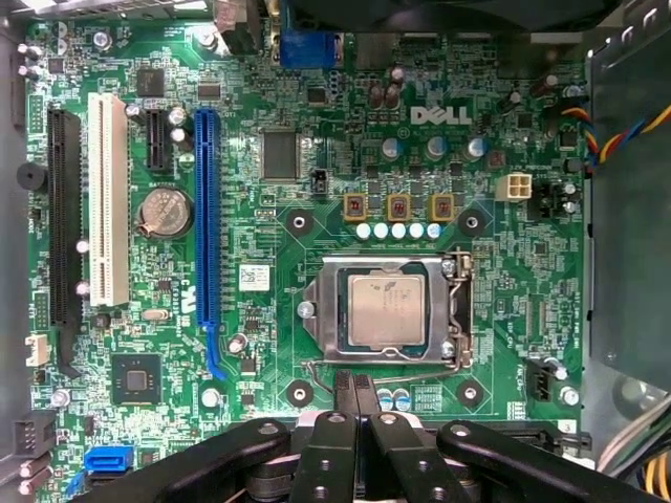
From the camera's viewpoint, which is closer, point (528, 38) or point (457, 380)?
point (528, 38)

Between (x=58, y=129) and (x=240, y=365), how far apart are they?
4.88 inches

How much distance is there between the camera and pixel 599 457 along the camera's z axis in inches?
7.42

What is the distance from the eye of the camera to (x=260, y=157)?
0.179 meters

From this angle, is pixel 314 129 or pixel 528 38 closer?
pixel 528 38

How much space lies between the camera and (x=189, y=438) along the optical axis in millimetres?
182

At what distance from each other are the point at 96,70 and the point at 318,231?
0.119m

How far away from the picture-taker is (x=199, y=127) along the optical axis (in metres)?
0.170

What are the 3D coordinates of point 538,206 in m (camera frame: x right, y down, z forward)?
(0.088, -0.022, 0.177)

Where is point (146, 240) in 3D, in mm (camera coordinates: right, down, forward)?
(-82, -8, 180)

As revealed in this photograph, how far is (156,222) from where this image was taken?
17.4 centimetres

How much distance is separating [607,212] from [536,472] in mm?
136

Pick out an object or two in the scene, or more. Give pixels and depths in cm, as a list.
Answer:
- cpu (385, 312): 17.5 cm
- motherboard (262, 336): 18.1 cm

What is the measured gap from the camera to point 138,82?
0.584 ft

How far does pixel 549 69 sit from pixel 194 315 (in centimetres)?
18.6

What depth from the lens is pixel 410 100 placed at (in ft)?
0.587

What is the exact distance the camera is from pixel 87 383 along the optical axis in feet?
0.596
